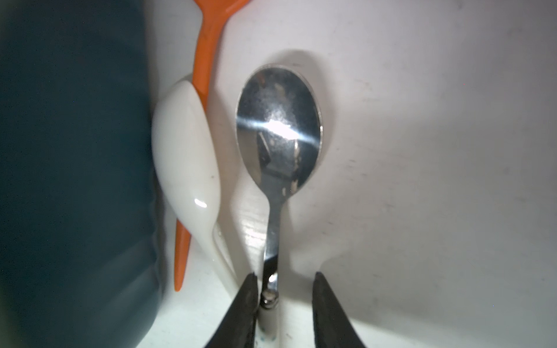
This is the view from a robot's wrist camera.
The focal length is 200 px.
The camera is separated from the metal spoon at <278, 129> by 0.073 meters.
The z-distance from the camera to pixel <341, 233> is 0.085 meters.
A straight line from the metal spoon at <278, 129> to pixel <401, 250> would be 0.069 meters long.
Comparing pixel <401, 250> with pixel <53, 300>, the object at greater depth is pixel <401, 250>.
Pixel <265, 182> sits 0.080 meters from the camera.
